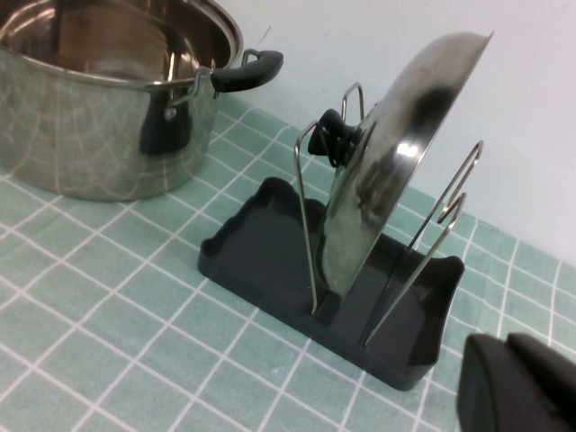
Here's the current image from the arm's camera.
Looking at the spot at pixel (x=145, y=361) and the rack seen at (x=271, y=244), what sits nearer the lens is the spot at pixel (x=145, y=361).
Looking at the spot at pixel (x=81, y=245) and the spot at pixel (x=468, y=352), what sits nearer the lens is the spot at pixel (x=468, y=352).
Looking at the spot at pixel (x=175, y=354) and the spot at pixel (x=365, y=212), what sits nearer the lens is the spot at pixel (x=365, y=212).
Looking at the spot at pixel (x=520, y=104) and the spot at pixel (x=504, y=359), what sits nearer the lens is the spot at pixel (x=504, y=359).
